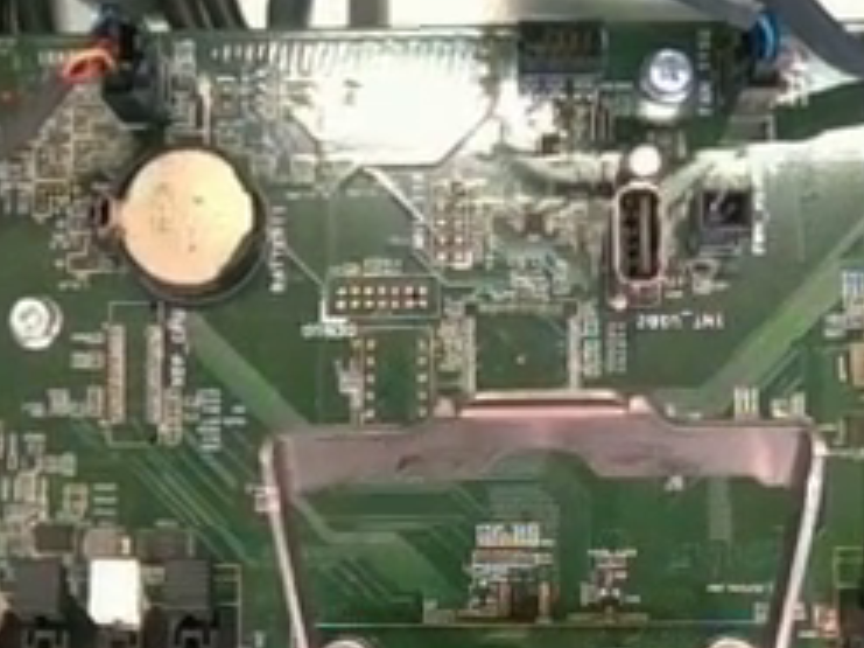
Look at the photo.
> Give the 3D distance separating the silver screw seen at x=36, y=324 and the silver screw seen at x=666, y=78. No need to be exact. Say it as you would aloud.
Ten centimetres
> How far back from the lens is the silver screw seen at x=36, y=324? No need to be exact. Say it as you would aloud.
Twenty-one centimetres
